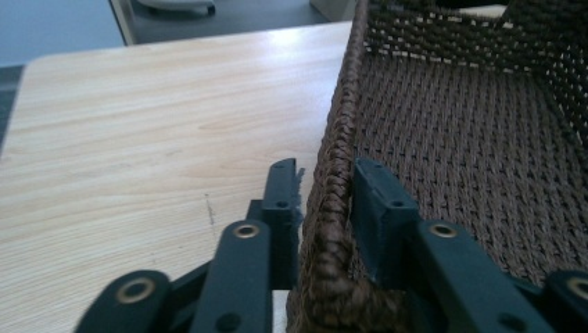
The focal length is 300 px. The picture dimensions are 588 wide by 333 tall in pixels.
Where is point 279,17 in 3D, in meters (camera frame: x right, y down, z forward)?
(-0.091, -0.910, 1.826)

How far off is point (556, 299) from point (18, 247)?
0.278 metres

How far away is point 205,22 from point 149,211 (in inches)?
68.73

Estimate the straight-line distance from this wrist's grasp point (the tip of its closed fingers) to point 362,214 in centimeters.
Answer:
2.6

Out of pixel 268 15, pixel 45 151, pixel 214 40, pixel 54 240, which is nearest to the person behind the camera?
pixel 54 240

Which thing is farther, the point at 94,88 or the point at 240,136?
the point at 94,88

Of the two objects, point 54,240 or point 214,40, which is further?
point 214,40

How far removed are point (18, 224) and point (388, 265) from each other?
10.20 inches

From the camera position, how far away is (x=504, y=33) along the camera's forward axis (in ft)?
1.123

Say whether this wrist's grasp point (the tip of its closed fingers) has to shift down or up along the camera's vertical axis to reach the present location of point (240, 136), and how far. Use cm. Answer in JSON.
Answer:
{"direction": "up", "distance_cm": 3.6}

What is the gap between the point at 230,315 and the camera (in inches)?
1.93

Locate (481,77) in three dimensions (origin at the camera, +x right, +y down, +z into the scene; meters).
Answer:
(0.220, -0.105, 0.351)

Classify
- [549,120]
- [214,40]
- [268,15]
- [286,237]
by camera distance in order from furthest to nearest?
[268,15], [214,40], [549,120], [286,237]

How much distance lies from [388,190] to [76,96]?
1.148 feet

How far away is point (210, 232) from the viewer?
0.720ft

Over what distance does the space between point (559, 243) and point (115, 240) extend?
1.030ft

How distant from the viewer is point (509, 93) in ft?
1.088

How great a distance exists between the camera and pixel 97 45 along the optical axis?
127.5 cm

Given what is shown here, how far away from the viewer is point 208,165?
0.858 feet

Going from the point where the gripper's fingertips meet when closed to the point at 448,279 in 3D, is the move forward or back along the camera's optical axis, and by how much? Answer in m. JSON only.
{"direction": "back", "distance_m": 0.058}

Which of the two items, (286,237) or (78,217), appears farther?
(78,217)

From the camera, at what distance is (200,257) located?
0.206 metres

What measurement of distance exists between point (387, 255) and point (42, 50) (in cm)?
166.0

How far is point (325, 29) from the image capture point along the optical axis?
46.7 cm

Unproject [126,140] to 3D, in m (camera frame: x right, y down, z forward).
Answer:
(-0.153, -0.024, 0.274)

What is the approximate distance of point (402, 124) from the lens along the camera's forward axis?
0.938 ft

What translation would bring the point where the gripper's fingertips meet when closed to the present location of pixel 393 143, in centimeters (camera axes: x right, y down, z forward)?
(7.8, -2.8, 15.4)
